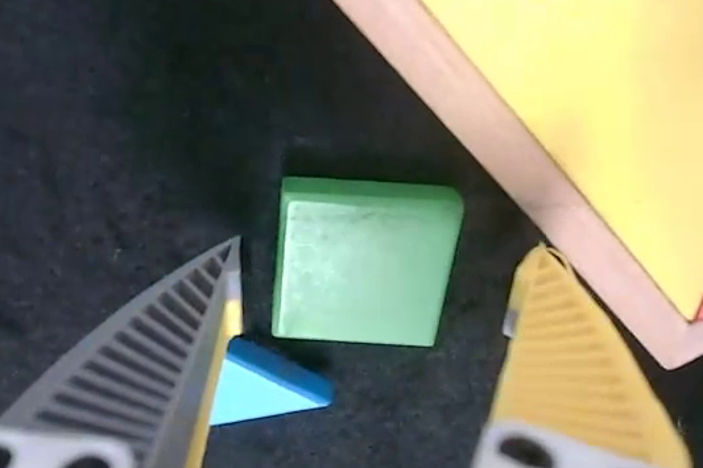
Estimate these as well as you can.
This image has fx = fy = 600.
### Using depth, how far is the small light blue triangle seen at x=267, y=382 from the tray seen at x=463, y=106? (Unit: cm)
7cm

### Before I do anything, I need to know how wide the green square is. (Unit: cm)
4cm

